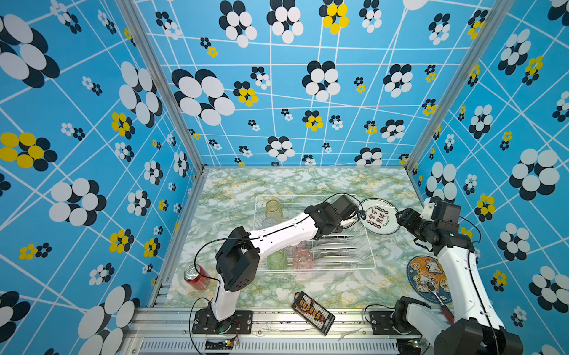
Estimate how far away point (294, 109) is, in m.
1.005
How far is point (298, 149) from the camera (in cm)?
119.0
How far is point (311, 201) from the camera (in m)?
1.066
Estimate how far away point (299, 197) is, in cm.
109.7
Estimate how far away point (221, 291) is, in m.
0.547
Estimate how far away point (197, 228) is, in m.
0.991
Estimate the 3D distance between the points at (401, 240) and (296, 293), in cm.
50.3
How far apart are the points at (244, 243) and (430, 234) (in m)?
0.490
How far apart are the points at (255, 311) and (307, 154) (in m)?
0.792
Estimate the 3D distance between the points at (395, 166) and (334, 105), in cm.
53.4
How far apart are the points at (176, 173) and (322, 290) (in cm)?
84.1
